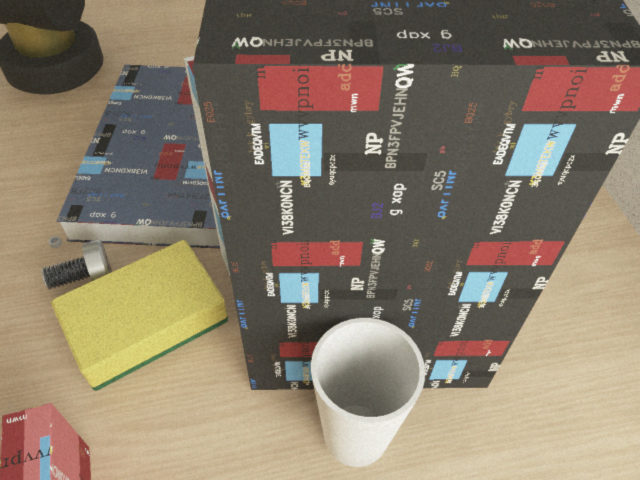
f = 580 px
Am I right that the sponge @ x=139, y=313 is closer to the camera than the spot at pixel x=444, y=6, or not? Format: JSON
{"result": false}
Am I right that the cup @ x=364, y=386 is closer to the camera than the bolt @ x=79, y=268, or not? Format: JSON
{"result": true}
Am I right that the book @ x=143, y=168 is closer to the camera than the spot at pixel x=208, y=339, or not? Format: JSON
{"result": false}
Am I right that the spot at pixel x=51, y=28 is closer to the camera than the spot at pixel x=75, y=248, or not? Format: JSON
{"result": false}
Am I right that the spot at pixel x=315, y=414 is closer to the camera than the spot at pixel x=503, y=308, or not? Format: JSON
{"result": false}
